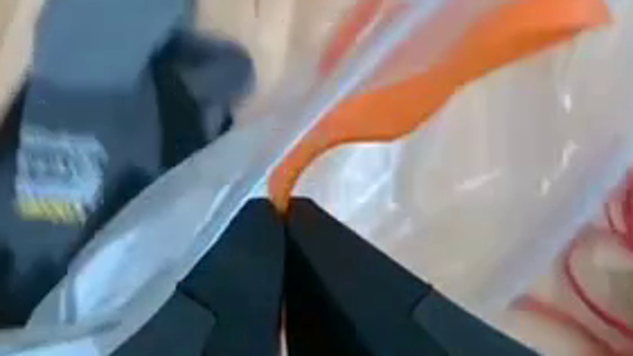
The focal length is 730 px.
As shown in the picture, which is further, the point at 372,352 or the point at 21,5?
the point at 21,5

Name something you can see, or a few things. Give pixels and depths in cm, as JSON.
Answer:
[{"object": "black glove", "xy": [59, 174], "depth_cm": 31.2}]

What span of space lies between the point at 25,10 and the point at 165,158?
0.431 ft

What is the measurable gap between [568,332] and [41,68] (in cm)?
24.4

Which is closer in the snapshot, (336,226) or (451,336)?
(451,336)

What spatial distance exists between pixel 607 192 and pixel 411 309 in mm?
249

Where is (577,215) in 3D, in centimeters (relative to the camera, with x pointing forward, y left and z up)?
(29.7, -9.8, -1.3)

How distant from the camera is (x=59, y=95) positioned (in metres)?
0.320

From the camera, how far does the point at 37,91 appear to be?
32.1 cm

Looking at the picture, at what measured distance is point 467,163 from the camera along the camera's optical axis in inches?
12.20

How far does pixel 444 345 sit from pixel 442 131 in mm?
255

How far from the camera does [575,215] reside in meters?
0.298

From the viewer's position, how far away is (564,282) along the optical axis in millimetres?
289

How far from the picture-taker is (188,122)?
317 millimetres

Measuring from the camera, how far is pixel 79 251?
11.70 inches

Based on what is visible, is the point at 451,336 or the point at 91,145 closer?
the point at 451,336

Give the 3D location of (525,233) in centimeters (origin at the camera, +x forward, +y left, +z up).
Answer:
(29.7, -7.9, -2.0)

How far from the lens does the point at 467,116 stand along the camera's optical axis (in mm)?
317
